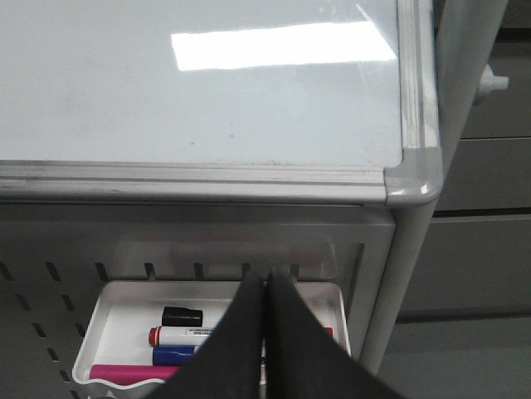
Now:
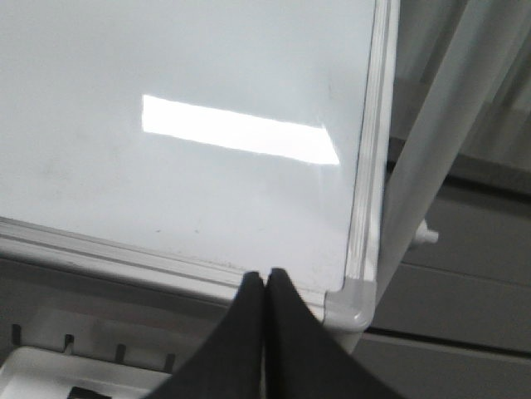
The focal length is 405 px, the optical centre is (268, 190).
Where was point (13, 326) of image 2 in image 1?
[96, 264]
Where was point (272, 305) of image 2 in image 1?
on the gripper
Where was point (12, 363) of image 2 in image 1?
[105, 297]
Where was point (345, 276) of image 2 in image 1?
[403, 148]
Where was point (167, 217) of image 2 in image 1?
[198, 127]
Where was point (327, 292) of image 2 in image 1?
[385, 169]
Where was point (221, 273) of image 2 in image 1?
[266, 172]
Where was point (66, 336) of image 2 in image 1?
[146, 264]
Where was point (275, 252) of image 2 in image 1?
[319, 139]
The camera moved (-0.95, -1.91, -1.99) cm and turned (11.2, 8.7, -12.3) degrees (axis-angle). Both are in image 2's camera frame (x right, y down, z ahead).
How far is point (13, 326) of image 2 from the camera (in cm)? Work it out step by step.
Match in image 1: (96, 264)
Lens distortion: small
Without the rotation = (96, 264) rotated by (-11.2, -8.7, 12.3) degrees = (-16, 308)
Shift in x = -16 - 13 = -29 px
Pixels from centre = -16 - 268 = -284 px
Depth = (focal length * move right - pixels from centre * move ahead) / shift = (405 * (-0.95) - (-284) * (-1.99)) / (-29) = (-384.75 - 565.16) / (-29) = -949.91 / (-29) = 32.8 cm
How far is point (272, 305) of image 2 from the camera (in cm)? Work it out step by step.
Match in image 1: it moves with the camera, so can't triangulate
Depth ~ 9.3 cm
